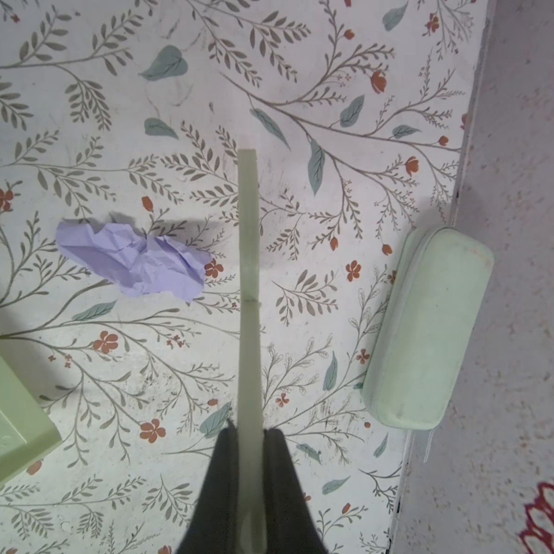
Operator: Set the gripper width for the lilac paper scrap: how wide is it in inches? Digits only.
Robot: 1.5
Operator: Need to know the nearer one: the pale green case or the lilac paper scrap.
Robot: lilac paper scrap
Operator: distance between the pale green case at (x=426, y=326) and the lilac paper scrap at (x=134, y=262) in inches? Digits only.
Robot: 9.4
